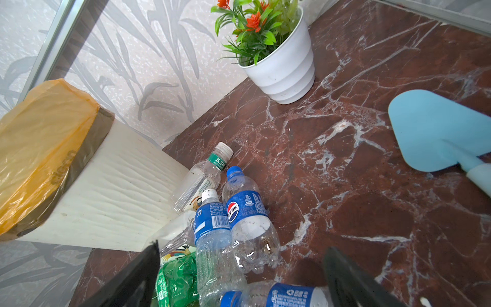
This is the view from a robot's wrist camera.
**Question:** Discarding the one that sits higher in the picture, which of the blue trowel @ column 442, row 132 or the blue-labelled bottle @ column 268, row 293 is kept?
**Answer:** the blue-labelled bottle

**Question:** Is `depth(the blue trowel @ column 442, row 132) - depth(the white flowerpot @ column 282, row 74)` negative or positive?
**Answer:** negative

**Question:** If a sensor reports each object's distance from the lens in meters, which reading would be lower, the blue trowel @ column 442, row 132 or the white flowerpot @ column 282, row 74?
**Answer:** the blue trowel

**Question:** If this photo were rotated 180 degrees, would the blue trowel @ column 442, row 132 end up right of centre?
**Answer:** no

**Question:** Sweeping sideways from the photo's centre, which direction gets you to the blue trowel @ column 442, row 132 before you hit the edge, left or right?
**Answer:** right

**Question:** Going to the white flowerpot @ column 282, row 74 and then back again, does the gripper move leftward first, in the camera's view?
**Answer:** no

